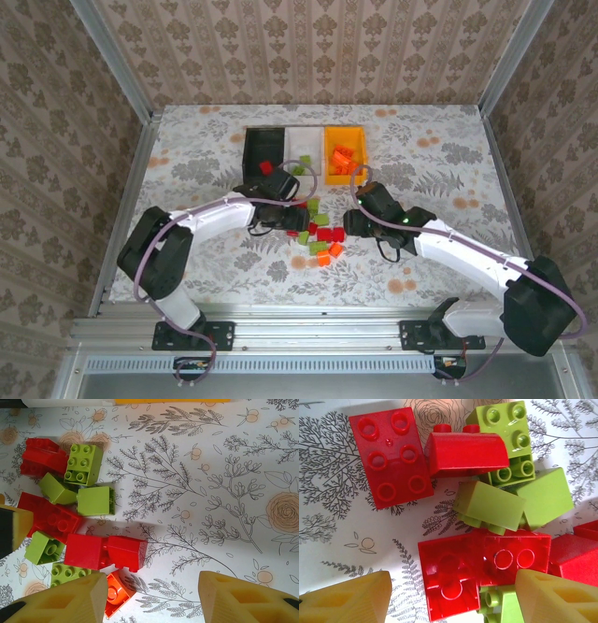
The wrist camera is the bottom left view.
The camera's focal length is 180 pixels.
From the current fingertip position, the orange brick at 117,592 is reached by moving 3.5 cm to the left, 8.0 cm down and 6.1 cm forward.
